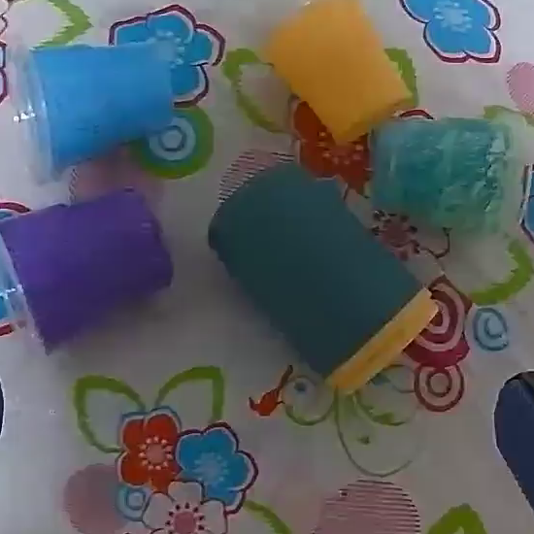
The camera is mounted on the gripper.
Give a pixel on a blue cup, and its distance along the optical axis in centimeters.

(99, 107), 29.7 cm

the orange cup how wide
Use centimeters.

6.1 cm

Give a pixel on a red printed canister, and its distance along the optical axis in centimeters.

can't see any red printed canister

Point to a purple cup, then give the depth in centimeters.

(84, 267), 25.7 cm

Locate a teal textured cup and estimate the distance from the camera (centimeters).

(444, 175), 30.1 cm

